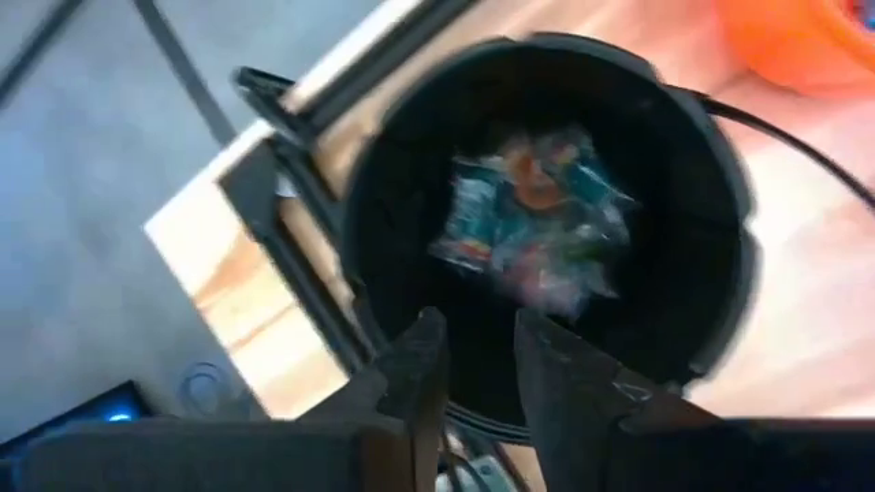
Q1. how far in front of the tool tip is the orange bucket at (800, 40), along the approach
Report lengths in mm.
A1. 101

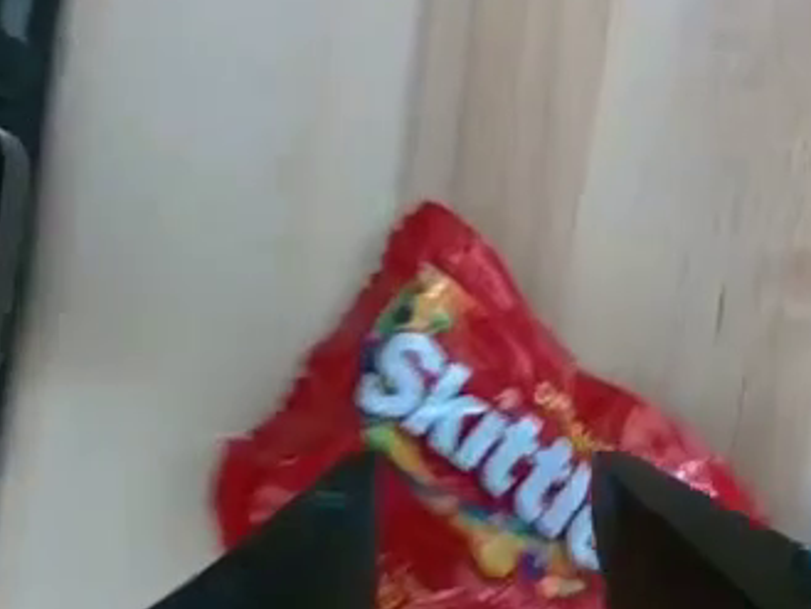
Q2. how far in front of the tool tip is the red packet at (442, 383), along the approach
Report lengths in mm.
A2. 20

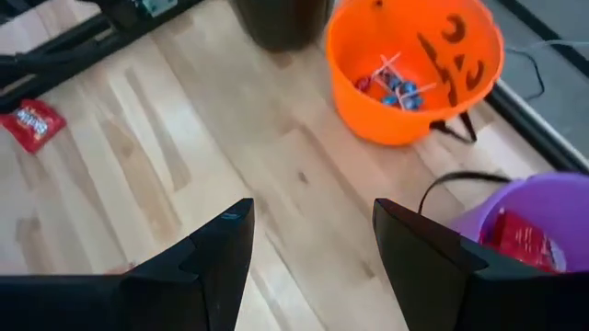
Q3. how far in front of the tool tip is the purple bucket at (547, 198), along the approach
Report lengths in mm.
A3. 164

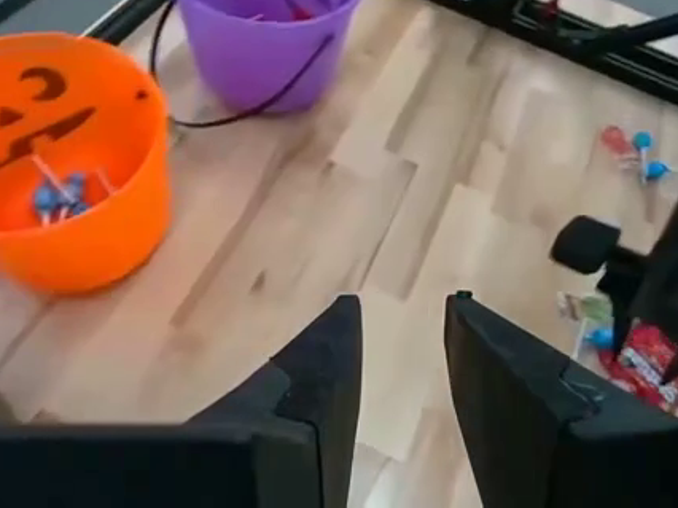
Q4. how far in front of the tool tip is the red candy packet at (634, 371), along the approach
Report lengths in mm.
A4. 293

